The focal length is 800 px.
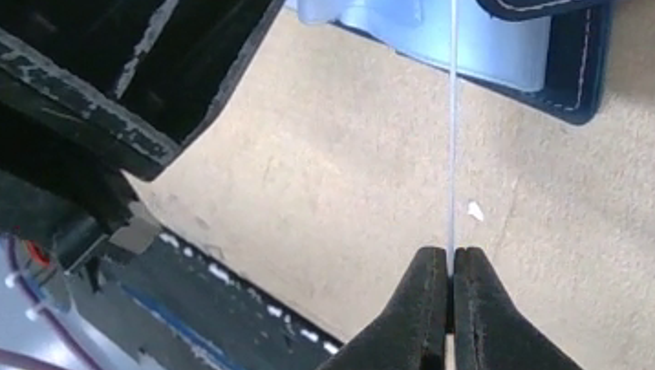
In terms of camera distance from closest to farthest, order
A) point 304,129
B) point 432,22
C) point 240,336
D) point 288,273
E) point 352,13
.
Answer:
1. point 432,22
2. point 352,13
3. point 304,129
4. point 288,273
5. point 240,336

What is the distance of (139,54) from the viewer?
0.155m

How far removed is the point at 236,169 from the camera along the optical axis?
1.006 ft

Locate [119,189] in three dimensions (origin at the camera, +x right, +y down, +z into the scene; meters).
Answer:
(-0.038, 0.001, 0.157)

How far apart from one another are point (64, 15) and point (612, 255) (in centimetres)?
13.2

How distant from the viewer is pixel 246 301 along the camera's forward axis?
0.353 m

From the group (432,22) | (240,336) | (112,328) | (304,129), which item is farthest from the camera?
(112,328)

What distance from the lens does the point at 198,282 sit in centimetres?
38.1

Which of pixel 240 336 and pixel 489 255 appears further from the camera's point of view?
pixel 240 336

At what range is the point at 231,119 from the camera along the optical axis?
0.959 feet

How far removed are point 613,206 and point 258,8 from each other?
0.093 meters

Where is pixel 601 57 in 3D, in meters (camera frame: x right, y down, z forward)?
(0.058, -0.027, 0.162)

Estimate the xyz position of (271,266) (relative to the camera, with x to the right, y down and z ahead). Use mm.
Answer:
(-21, 32, 326)

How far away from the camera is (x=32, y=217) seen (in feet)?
0.474

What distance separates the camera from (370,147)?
241 mm

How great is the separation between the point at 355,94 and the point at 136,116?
0.092 meters

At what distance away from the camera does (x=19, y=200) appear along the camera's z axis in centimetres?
14.0

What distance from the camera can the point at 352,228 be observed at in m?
0.269

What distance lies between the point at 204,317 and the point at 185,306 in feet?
0.049

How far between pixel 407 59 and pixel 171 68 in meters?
0.072

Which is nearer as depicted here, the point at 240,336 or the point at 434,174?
the point at 434,174

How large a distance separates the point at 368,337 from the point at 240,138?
0.201 m

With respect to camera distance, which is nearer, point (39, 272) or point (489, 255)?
point (489, 255)
